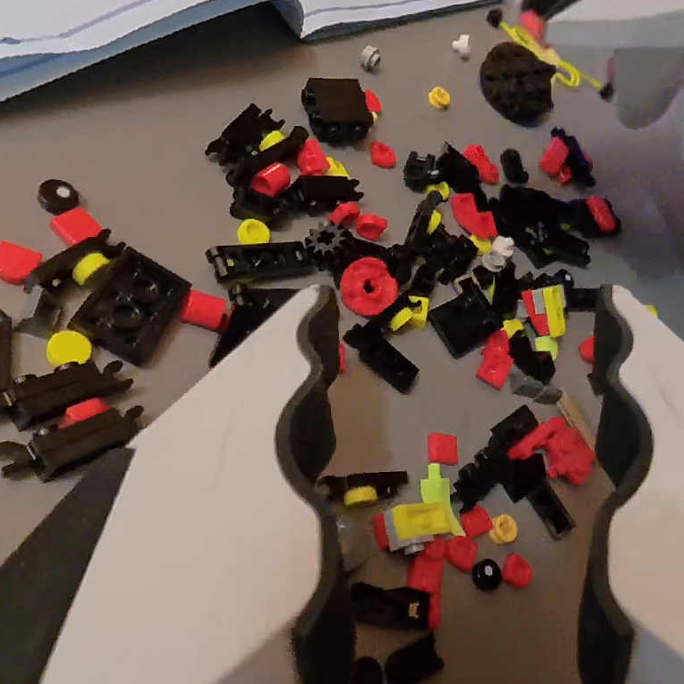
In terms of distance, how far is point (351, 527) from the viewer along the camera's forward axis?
16.4 cm

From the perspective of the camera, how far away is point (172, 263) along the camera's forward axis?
18.4 cm

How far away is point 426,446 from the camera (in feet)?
0.631

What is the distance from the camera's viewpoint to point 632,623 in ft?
0.214

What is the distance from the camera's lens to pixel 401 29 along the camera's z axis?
0.274 m

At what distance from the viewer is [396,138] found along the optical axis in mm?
244

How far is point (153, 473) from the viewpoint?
9.4 cm

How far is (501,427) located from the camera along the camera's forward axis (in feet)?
0.663
